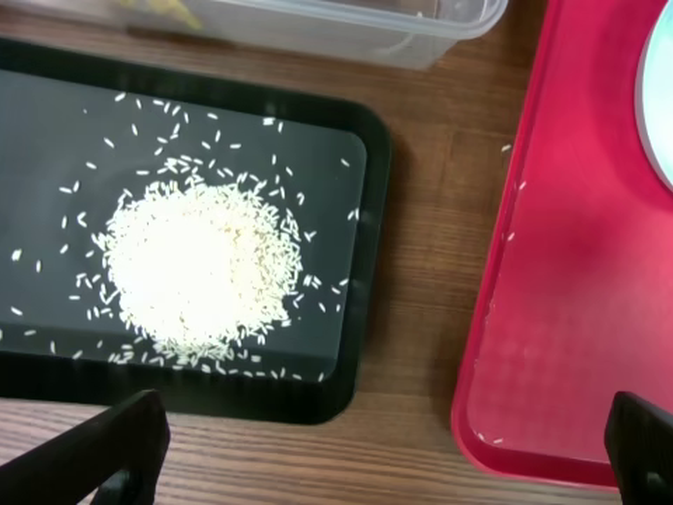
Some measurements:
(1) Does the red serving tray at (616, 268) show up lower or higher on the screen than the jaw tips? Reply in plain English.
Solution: In the image, the red serving tray at (616, 268) appears higher than the jaw tips.
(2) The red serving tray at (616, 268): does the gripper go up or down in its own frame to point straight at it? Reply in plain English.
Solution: In the tool frame, the vertical direction toward the red serving tray at (616, 268) is down.
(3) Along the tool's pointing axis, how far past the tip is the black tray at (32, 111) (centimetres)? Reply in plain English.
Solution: The forward offset of the black tray at (32, 111) from the gripper's fingertips along the approach axis is 20 centimetres.
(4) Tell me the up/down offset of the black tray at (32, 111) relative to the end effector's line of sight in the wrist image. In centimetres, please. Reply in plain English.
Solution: In the wrist view, the vertical jog that puts the tool tip in line with the black tray at (32, 111) is 3 centimetres up.
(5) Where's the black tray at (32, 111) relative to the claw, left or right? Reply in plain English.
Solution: Measured against the claw, the black tray at (32, 111) lies left.
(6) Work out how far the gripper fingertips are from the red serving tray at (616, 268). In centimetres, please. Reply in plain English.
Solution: The separation between the fingertips and the red serving tray at (616, 268) measures 28 centimetres.
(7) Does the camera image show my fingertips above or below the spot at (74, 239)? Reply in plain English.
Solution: The fingertips appear below the spot at (74, 239) in the camera image.
